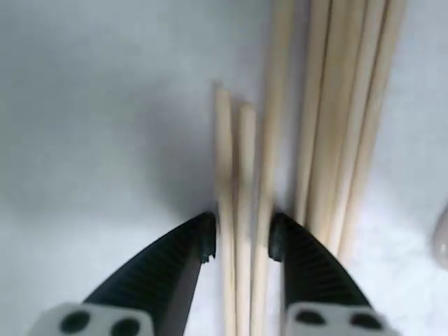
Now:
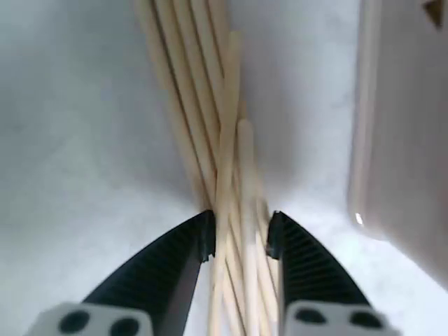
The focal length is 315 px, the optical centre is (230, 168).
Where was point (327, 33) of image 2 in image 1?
out of view
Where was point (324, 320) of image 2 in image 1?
on the gripper
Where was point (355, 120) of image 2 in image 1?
out of view
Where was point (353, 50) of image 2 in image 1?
out of view
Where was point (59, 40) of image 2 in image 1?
out of view
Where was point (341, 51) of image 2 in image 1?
out of view
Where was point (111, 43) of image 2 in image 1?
out of view
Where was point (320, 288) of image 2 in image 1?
on the gripper
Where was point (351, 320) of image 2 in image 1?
on the gripper
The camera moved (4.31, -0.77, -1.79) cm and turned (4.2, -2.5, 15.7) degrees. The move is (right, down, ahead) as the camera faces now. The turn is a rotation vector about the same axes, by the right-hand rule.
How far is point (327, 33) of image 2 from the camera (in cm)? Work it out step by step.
Match in image 1: out of view, so can't triangulate
Depth ≈ 12.1 cm
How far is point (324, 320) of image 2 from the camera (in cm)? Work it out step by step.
Match in image 1: it moves with the camera, so can't triangulate
Depth ≈ 7.2 cm
